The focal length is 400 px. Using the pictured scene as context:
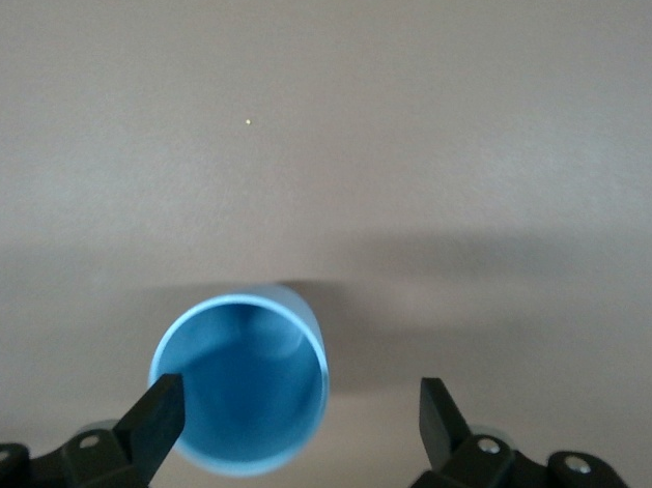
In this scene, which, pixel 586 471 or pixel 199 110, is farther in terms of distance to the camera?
pixel 199 110

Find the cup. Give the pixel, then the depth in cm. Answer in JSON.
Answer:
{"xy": [236, 393], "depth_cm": 22.8}

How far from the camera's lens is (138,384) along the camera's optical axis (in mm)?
278

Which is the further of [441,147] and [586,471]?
[441,147]

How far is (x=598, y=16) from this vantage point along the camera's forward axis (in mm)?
271

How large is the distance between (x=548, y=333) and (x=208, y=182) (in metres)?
0.260

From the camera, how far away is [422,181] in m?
0.275

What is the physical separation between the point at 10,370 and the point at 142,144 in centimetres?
18.1

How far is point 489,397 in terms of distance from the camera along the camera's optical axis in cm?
28.4

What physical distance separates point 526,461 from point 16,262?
315 millimetres

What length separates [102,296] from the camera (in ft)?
0.898

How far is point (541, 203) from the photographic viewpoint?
278 millimetres

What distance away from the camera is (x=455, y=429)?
0.379 feet

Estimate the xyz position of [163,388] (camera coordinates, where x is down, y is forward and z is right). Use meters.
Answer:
(0.049, 0.135, -0.055)

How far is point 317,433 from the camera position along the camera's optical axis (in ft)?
0.928

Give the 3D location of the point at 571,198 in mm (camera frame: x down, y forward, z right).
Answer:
(-32, 278, 172)

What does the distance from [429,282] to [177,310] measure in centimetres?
17.5

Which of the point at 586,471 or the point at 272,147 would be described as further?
the point at 272,147
